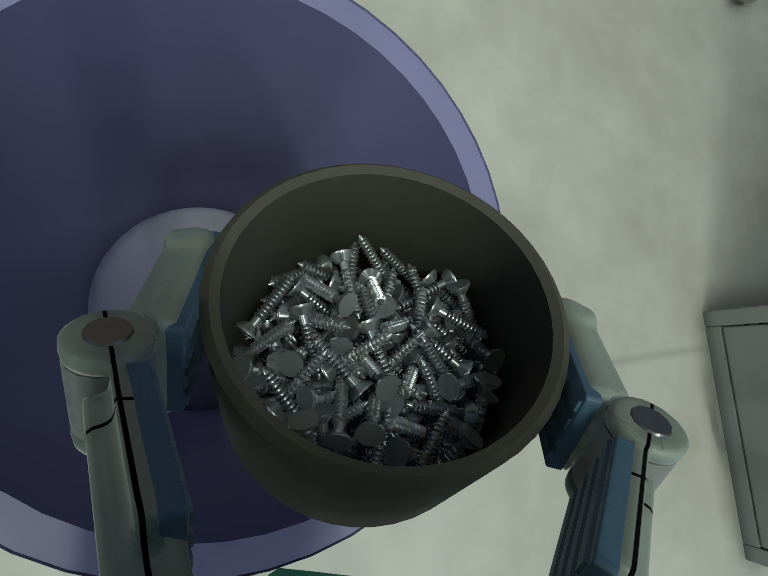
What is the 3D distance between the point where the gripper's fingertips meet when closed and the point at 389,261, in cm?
3.2

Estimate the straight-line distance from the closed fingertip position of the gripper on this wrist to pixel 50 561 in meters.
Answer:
0.131

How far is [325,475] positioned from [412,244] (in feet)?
0.274

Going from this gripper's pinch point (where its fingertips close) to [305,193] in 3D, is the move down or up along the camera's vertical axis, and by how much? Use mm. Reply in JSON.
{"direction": "up", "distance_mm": 32}

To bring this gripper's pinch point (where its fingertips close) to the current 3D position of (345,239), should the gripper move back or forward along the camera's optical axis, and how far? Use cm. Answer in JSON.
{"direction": "forward", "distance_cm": 2.4}

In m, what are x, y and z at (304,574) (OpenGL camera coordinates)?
(-0.008, -0.028, -0.047)

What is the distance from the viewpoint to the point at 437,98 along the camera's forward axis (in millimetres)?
234

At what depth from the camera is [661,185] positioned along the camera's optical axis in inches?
27.36

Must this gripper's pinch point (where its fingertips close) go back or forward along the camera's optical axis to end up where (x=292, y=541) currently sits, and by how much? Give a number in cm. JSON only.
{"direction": "forward", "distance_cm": 5.2}

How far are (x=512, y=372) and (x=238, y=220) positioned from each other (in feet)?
0.266

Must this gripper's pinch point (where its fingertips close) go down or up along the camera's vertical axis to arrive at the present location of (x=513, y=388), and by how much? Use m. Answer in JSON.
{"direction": "down", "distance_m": 0.019}

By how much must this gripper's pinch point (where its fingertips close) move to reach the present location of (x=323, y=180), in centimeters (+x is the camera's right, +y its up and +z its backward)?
(-1.5, 3.5, 0.2)

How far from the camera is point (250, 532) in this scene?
0.179 m

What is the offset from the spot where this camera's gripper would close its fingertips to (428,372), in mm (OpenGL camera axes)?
(12, -16, -2)

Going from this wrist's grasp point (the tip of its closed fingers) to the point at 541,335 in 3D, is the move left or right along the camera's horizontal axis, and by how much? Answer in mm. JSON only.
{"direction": "right", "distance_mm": 39}

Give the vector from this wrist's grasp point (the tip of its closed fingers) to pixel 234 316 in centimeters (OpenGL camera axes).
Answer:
(-3.9, -0.1, 0.1)

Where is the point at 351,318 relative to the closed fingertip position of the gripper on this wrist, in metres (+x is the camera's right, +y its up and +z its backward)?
(-0.009, -0.002, -0.008)

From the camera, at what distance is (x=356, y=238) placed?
15.1 cm

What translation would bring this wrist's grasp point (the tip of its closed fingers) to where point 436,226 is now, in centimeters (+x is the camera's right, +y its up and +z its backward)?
(1.6, 2.5, -1.5)

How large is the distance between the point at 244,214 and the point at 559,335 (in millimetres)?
78
